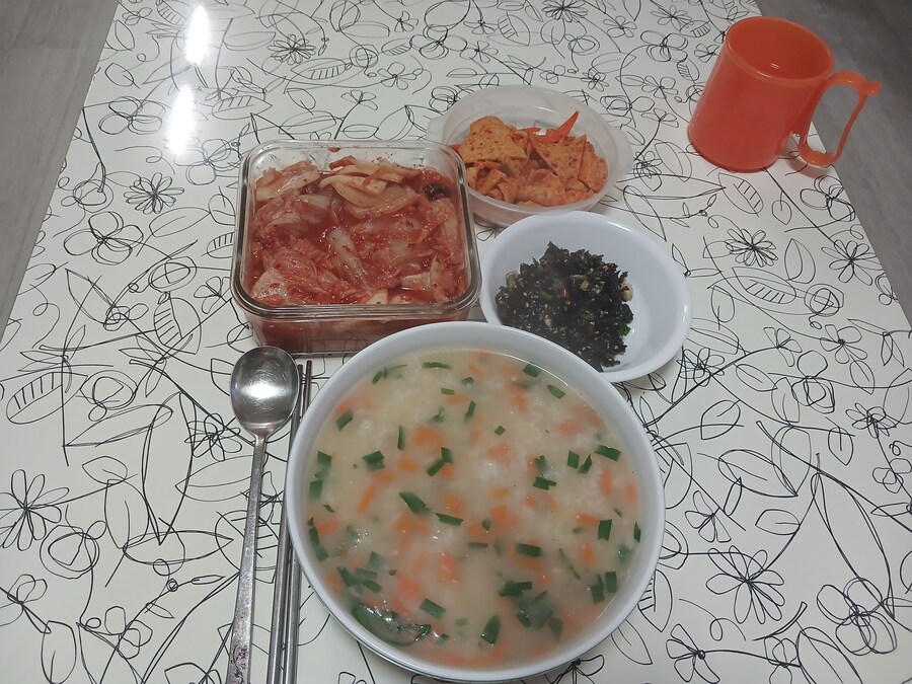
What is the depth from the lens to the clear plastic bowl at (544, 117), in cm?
55.6
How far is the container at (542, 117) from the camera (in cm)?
55.6
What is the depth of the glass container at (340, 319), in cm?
47.7
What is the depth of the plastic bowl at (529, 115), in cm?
55.6
